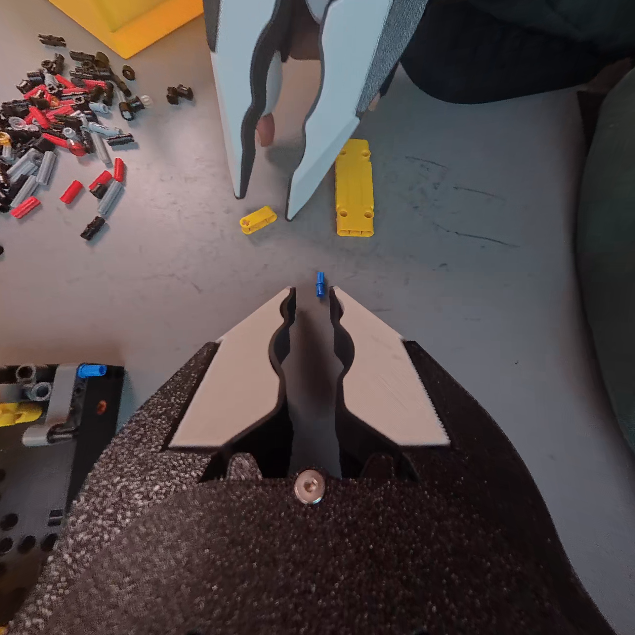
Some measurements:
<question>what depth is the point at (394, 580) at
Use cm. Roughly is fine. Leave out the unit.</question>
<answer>4</answer>
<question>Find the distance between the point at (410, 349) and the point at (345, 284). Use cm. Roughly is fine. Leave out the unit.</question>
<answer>8</answer>
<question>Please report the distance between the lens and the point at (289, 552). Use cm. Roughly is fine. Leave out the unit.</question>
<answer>4</answer>
